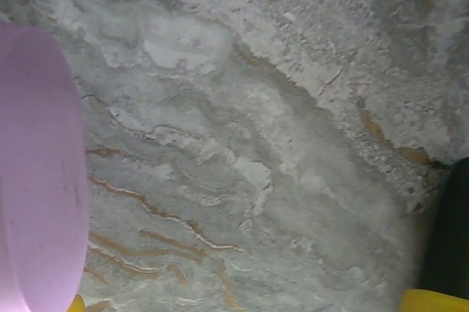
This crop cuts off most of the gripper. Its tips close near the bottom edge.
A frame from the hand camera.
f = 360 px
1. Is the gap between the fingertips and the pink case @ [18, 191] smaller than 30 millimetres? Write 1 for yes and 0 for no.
0
